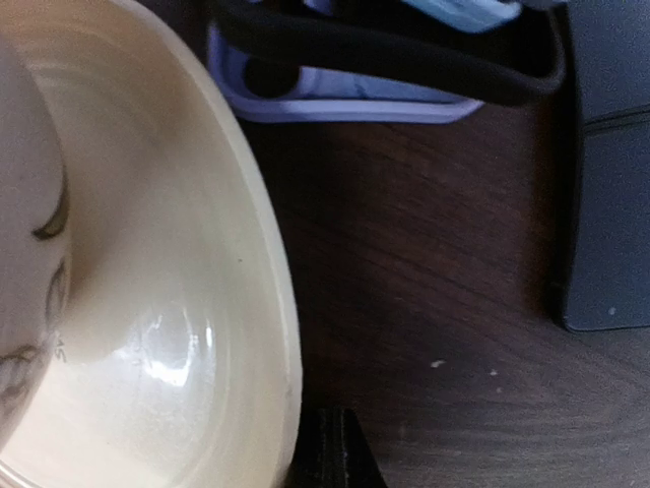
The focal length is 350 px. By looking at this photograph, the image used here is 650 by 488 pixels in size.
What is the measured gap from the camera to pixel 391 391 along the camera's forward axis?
96 mm

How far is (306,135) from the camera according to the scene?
0.09 m

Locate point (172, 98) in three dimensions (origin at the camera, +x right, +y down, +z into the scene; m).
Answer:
(-0.036, -0.033, 0.069)

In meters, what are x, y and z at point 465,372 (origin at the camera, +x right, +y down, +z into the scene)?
(0.042, 0.041, 0.097)

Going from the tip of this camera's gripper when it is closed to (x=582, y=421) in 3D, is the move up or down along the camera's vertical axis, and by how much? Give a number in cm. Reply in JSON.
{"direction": "down", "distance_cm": 2.1}

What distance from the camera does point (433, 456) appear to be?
0.324 feet

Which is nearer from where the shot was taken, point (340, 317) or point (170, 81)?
point (170, 81)

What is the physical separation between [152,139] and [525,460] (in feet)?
0.56

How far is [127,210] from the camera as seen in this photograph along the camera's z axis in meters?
0.08

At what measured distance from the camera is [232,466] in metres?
0.08

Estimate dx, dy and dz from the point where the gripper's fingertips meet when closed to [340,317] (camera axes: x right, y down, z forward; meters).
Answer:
(0.001, -0.034, 0.001)

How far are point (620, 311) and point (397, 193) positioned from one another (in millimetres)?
95

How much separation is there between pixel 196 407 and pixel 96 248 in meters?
0.05

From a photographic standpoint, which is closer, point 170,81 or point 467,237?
point 170,81

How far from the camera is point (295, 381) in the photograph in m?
0.06

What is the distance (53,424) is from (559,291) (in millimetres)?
180

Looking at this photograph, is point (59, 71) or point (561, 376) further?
point (561, 376)

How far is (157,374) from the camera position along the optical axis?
0.284ft

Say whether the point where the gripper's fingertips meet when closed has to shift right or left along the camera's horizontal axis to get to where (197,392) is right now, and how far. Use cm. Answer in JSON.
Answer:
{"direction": "left", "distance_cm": 3.9}

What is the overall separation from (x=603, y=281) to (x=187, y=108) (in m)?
0.13

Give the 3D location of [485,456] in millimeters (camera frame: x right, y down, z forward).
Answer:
(57, 79, 101)

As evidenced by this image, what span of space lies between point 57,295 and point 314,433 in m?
0.08

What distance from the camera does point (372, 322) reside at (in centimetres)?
9.4

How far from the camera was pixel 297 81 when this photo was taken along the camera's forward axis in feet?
0.28

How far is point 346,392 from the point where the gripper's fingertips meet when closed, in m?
0.01
